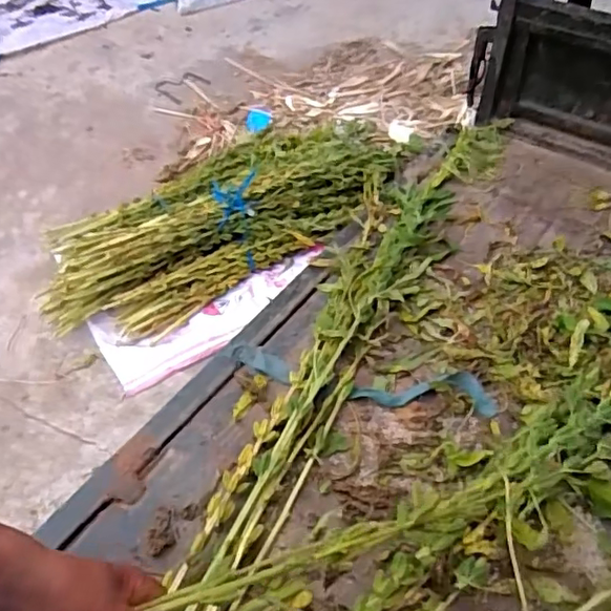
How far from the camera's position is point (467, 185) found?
3.998 ft

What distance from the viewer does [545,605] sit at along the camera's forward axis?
2.323ft

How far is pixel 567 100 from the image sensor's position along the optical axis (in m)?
1.24

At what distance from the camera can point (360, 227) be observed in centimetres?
113.3

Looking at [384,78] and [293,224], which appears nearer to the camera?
[293,224]

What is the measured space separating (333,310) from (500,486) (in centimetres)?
39.1

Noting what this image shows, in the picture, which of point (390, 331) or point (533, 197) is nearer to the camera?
point (390, 331)

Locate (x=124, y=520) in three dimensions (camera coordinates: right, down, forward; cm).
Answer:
(-22.9, 27.2, 77.3)

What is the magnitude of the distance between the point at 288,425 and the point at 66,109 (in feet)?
6.72

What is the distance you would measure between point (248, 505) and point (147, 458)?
16.4 centimetres

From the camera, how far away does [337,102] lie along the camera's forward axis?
7.416ft

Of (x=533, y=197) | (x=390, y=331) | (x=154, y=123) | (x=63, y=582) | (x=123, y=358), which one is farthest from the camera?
(x=154, y=123)

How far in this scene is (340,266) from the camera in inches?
40.78

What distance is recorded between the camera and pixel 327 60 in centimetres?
247.0

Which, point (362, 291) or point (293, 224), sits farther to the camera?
point (293, 224)

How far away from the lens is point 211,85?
94.73 inches

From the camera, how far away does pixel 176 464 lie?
82.5 centimetres

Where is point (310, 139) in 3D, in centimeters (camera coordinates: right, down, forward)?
(1.6, -55.8, 204.7)

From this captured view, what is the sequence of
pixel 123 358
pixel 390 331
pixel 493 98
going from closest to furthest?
pixel 390 331, pixel 493 98, pixel 123 358

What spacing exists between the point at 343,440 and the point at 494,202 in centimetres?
60.5

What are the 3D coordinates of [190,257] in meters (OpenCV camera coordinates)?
(-0.309, -0.129, 1.641)

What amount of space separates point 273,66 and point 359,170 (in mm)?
950

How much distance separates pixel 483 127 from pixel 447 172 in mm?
187
